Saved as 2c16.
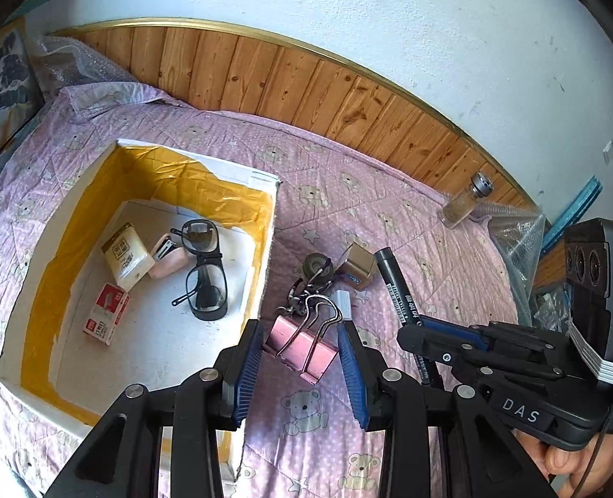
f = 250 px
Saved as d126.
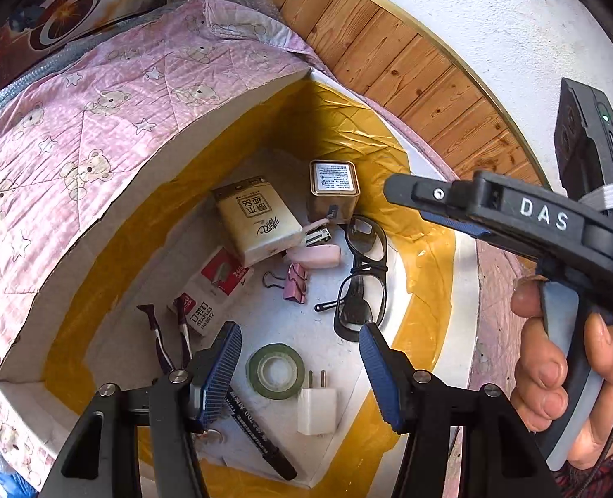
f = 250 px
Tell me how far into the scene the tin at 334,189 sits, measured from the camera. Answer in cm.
23.2 centimeters

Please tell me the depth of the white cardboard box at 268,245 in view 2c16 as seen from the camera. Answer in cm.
23.1 centimeters

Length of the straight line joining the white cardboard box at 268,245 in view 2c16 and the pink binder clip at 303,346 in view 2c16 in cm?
12.6 centimeters

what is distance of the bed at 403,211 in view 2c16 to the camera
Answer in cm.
58.4 centimeters

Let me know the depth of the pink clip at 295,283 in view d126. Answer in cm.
22.2 centimeters

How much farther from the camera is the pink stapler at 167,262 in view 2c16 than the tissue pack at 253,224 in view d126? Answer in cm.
8.0 centimeters

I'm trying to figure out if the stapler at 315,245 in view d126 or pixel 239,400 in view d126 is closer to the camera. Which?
pixel 239,400 in view d126

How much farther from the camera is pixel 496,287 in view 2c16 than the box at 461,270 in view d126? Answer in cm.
40.5 centimeters

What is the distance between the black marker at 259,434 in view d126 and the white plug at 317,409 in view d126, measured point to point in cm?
5.1 centimeters

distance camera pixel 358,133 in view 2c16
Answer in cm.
58.8 centimeters

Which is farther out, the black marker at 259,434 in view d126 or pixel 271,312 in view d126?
pixel 271,312 in view d126

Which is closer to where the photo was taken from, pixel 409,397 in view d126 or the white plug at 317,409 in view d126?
pixel 409,397 in view d126

